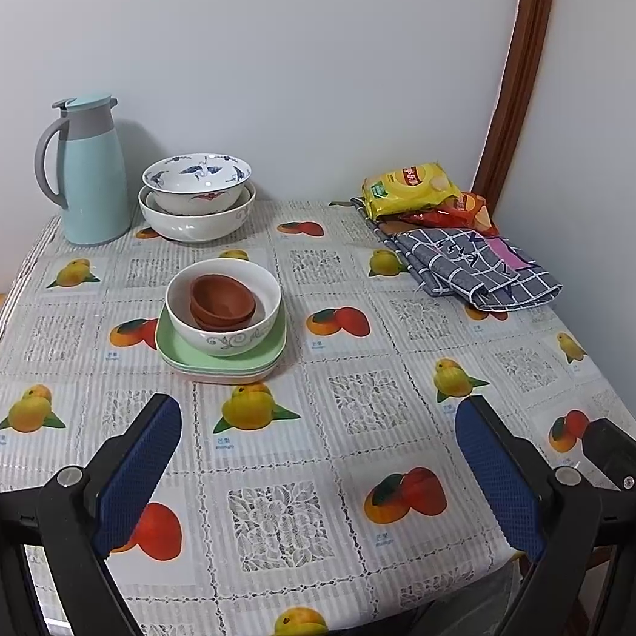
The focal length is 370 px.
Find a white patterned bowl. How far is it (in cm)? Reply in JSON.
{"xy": [221, 345], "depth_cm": 34.6}
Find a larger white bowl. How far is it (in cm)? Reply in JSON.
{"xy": [177, 227], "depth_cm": 50.9}
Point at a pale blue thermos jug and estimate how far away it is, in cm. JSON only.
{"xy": [90, 167], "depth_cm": 45.7}
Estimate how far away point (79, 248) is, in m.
0.518
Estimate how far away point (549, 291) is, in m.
0.550
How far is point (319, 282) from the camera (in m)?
0.537
